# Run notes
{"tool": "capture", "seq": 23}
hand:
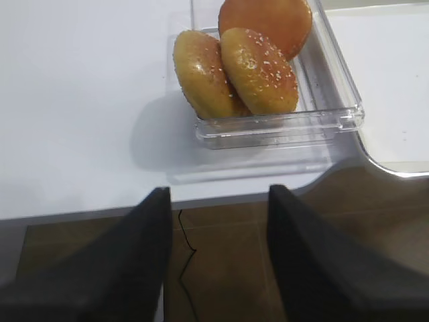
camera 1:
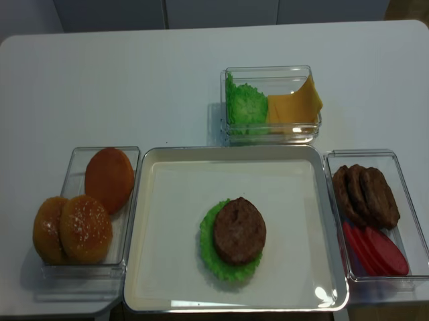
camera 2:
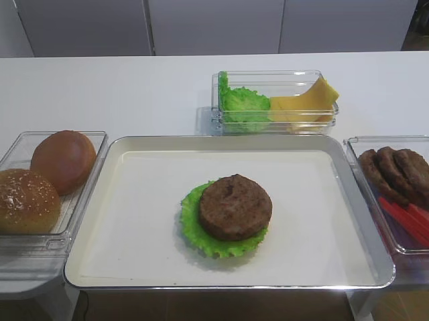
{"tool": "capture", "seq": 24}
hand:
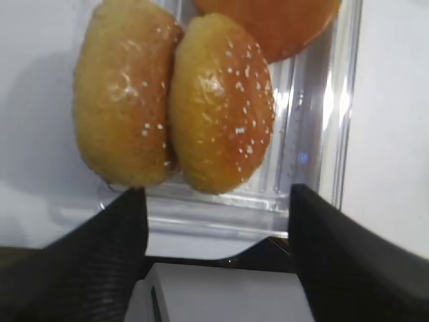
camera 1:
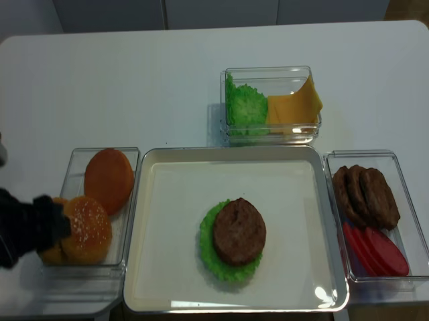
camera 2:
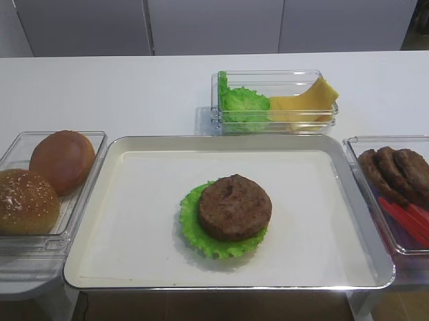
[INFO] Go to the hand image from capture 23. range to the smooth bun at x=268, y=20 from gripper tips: 27.3cm
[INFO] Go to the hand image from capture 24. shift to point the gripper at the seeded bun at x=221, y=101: Right 0.2cm, up 3.5cm
